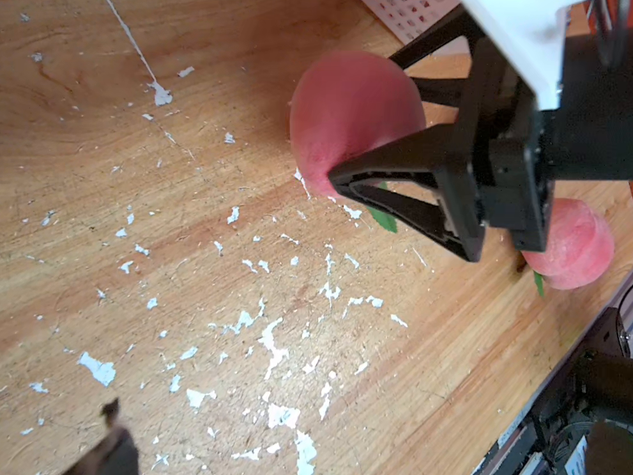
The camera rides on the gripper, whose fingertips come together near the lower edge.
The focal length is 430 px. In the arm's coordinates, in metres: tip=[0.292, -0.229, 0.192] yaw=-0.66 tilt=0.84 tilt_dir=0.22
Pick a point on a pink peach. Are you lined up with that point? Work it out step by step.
Pink peach: pixel (345, 115)
Spot straight below the gripper: (163, 345)
Error right in the image ≈ 0.067 m
Error up in the image ≈ 0.113 m
Image right, in the arm's axes = (cos(yaw), sin(yaw)) = (cos(-0.66), sin(-0.66)) = (0.790, -0.613)
Image up, in the arm's axes = (-sin(yaw), cos(yaw)) = (0.613, 0.790)
Move = error right × image right + error up × image up = 0.067 × (0.790, -0.613) + 0.113 × (0.613, 0.790) = (0.122, 0.048) m
New position = tip + move = (0.292, -0.229) + (0.122, 0.048) = (0.414, -0.181) m
Distance to move = √(0.122² + 0.048²) = 0.131 m
Lined up (within 0.02 m)? 0.131 ≥ 0.02, so no
